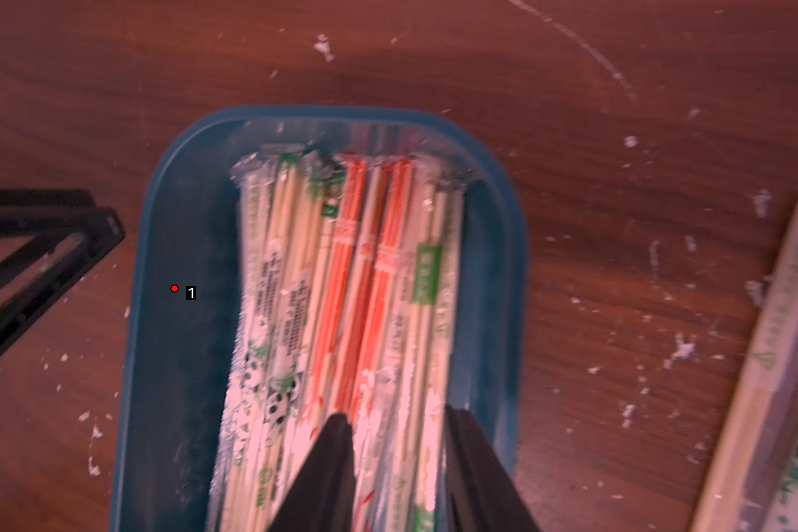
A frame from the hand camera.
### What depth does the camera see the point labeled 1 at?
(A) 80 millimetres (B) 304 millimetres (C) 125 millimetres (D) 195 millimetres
(D) 195 millimetres

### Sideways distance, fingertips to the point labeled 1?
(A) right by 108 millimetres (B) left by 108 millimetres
(B) left by 108 millimetres

